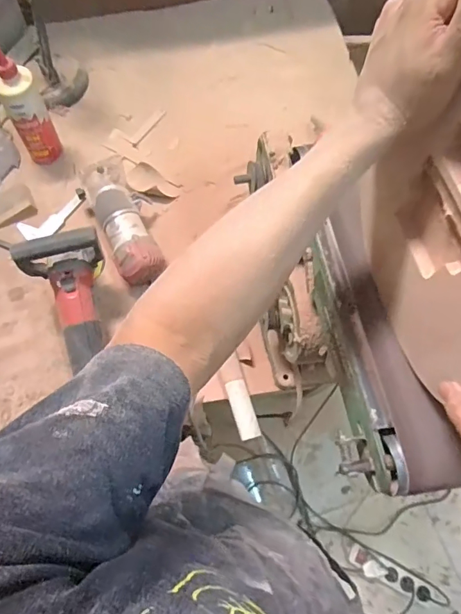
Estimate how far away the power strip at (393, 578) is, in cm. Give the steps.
Endpoints: (349, 554), (436, 593)
True size ≈ 26.2 cm
Size in pixels = √((436 − 349)² + (593 − 554)²) = 95 px
Focal length ≈ 440 px
Distance from the camera = focal length × true size / size in pixels = 440 × 26.2 / 95 = 121.3 cm
